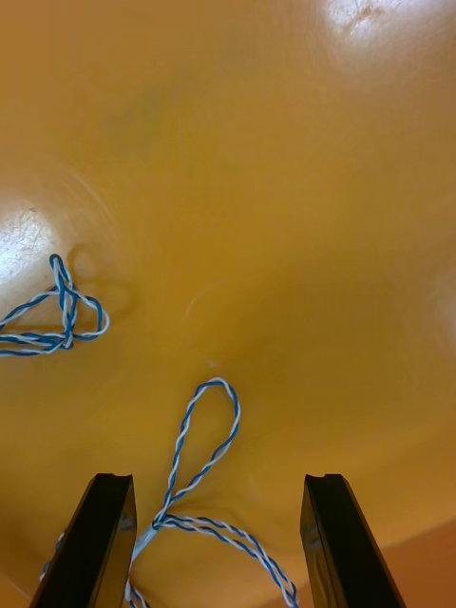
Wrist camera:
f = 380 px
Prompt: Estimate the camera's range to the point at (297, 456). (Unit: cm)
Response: 14.9

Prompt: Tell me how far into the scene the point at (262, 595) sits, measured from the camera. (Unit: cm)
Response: 17.6

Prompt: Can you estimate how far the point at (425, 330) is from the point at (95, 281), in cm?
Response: 11.6

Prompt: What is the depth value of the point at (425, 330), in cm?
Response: 13.3

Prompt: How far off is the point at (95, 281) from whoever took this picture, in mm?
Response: 123

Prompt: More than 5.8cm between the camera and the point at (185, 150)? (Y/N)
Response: Y

